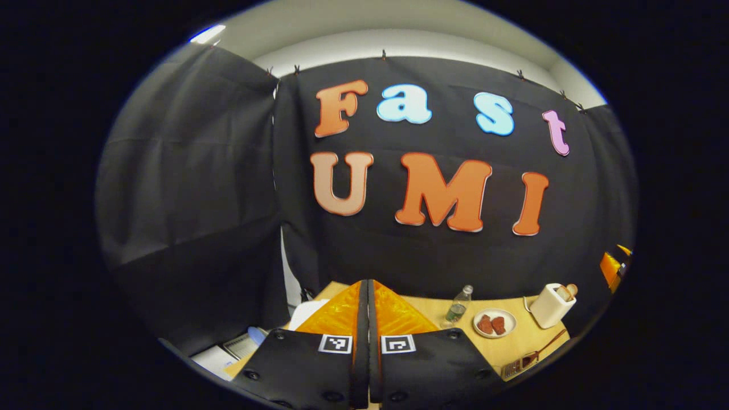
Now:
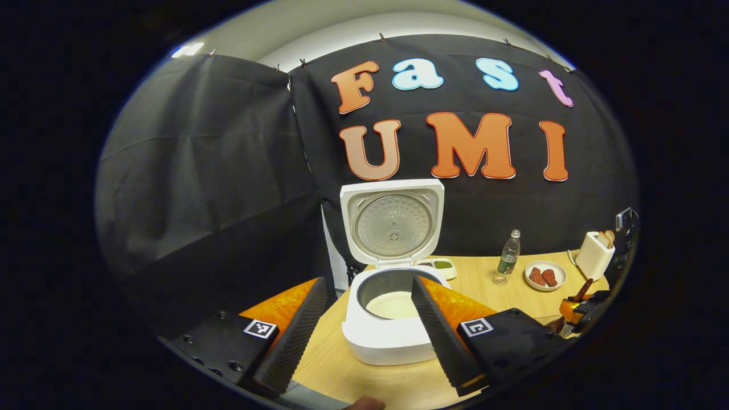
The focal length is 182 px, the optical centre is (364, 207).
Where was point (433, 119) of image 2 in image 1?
[409, 160]
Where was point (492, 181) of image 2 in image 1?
[456, 232]
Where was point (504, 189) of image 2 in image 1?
[467, 240]
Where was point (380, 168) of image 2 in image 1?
[344, 202]
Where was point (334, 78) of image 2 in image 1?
[319, 94]
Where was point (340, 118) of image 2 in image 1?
[315, 140]
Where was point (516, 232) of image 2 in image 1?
[468, 288]
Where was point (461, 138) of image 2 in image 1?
[433, 184]
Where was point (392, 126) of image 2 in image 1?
[364, 160]
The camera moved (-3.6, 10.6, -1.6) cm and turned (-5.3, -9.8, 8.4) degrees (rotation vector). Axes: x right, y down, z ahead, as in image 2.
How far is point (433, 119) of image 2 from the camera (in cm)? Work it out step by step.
In image 1: (409, 160)
Lens distortion: too large to triangulate
Depth by eye ≈ 63.4 cm
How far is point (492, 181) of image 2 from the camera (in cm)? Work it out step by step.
In image 1: (456, 232)
Lens distortion: too large to triangulate
Depth by eye ≈ 59.3 cm
